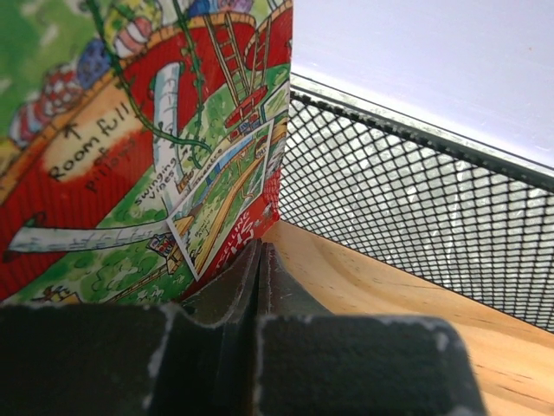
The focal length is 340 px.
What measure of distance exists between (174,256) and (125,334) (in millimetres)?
66

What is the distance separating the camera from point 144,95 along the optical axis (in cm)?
6.8

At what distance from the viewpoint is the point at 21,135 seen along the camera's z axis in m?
0.051

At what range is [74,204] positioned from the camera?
64 mm

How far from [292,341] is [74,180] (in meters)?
0.052

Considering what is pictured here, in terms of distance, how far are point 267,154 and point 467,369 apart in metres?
0.102

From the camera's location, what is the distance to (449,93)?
0.349 meters

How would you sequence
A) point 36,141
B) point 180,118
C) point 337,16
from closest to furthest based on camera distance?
point 36,141 < point 180,118 < point 337,16

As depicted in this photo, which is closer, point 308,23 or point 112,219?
point 112,219

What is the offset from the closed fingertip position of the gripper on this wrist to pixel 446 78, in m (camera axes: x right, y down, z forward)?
(0.176, -0.149, 0.185)

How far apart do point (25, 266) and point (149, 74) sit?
0.042 metres

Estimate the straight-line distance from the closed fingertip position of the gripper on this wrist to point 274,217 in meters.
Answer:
0.018

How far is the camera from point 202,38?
0.244 ft

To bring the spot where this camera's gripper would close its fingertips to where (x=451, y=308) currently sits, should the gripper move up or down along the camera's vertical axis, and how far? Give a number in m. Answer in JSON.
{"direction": "down", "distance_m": 0.024}

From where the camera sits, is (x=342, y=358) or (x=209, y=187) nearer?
(x=342, y=358)

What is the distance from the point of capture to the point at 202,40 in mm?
75

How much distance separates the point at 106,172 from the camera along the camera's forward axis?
6.7cm

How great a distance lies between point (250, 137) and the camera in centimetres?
11.0

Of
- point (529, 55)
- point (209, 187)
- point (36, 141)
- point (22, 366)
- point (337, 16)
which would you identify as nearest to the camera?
point (22, 366)

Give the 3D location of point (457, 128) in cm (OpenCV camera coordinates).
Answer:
(20.4, -9.2, 37.8)

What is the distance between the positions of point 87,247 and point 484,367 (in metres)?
0.148

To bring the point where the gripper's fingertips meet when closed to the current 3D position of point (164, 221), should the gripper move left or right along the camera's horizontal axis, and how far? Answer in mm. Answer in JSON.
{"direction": "left", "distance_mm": 23}

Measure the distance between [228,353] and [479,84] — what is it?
370mm

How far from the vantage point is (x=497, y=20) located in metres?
0.266

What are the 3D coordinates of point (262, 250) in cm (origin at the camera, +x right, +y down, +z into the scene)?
(-0.5, 1.5, 13.2)

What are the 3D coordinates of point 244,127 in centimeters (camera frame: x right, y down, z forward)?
(-1.0, -2.5, 10.5)
